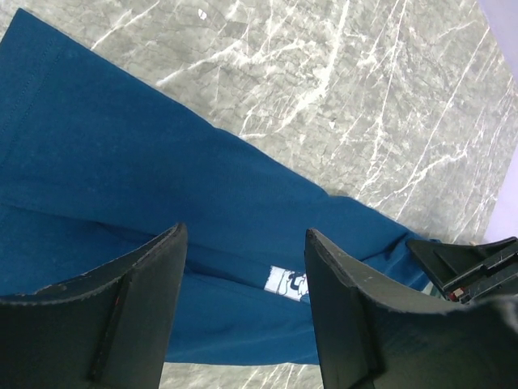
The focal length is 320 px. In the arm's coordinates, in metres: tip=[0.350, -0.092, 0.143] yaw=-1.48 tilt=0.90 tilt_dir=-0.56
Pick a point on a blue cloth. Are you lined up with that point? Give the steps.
Blue cloth: at (108, 162)
Going straight down, the gripper lands at: (153, 191)
Gap right in the picture: about -0.031 m
Gap up in the picture: about 0.024 m
Picture right, in the arm's axes = (cos(yaw), sin(yaw)) = (cos(-1.48), sin(-1.48)) = (0.091, -0.996)
Picture up, in the arm's axes = (-sin(yaw), cos(yaw)) = (0.996, 0.091)
Move = gap right * picture right + gap up * picture up = -0.031 * (0.091, -0.996) + 0.024 * (0.996, 0.091) = (0.021, 0.033) m
Target = tip + move = (0.350, -0.092) + (0.021, 0.033) = (0.371, -0.059) m
Length of the move = sqrt(0.021^2 + 0.033^2) = 0.039 m
Lined up (within 0.02 m)? 0.039 >= 0.02, so no
